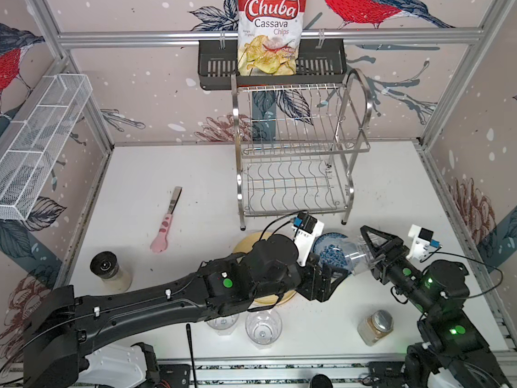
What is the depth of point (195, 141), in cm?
126.7
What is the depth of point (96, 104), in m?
1.140
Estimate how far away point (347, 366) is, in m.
0.779
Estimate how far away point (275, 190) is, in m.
1.036
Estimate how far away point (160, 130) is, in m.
1.239
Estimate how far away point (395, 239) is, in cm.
69.1
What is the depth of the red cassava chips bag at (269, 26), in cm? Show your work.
Edges: (237, 26), (301, 26)
Real size ≈ 16.5 cm
Size in pixels = 301 - 237 = 64 px
Focal length ≈ 330 px
Depth = focal length × real size / size in pixels = 330 × 16.5 / 64 = 85.1 cm
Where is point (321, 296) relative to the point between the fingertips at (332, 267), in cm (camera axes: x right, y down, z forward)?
-4.1, 3.0, -8.3
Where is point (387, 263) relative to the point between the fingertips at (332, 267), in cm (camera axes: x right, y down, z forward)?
10.7, -1.1, -1.3
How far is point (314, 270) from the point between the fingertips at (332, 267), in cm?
11.2
